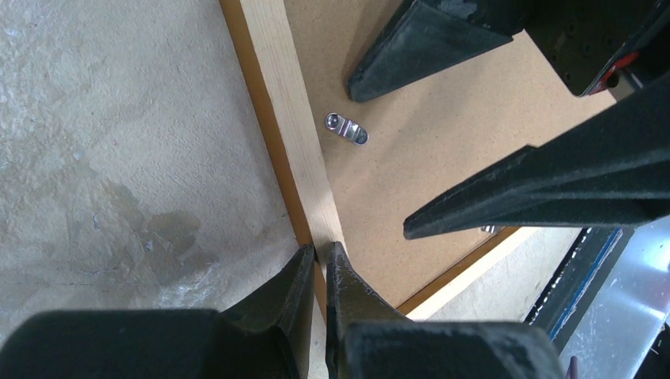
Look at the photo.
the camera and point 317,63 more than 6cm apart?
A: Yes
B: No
A
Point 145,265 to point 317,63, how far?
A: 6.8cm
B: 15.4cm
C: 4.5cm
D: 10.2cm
D
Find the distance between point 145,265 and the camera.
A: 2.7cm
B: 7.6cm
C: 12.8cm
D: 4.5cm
C
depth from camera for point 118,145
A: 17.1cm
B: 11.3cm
B
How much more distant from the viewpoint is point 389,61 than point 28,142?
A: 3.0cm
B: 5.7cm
A
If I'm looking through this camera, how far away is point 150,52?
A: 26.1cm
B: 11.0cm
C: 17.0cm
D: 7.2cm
B
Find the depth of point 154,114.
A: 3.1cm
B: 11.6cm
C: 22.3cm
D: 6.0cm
B
